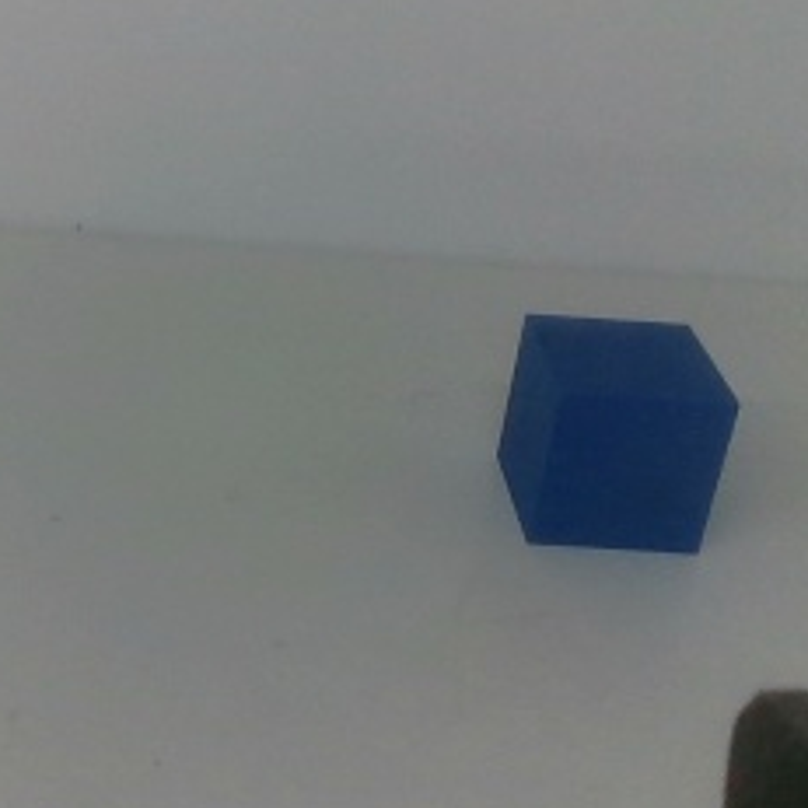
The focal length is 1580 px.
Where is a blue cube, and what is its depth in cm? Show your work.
Position in the image: (620, 400)
Endpoints: (610, 548), (623, 324)
Apparent size = sqrt((623 - 610)**2 + (548 - 324)**2) = 224 px
Real size ~ 6.6 cm
Depth = focal length * real size / apparent size = 1580 * 6.6 / 224 = 46.6 cm
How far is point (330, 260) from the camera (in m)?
0.649
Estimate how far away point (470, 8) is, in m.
0.605
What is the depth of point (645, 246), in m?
0.652
